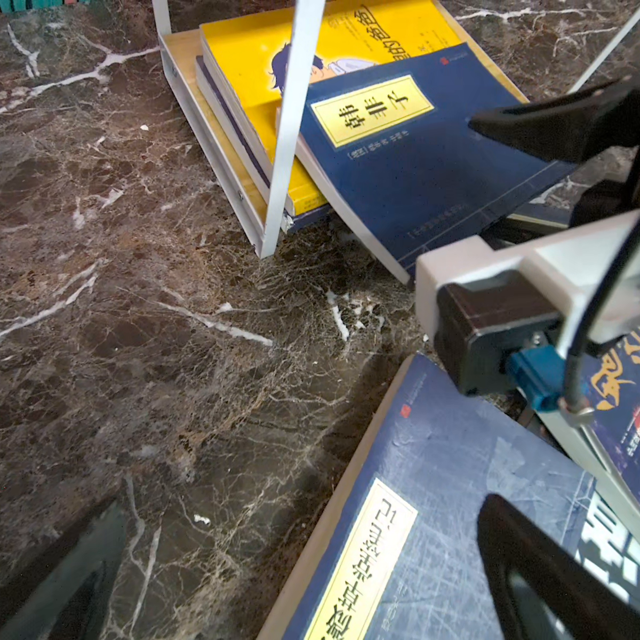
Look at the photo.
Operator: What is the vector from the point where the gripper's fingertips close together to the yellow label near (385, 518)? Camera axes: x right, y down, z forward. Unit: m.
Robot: [0.049, 0.058, 0.105]
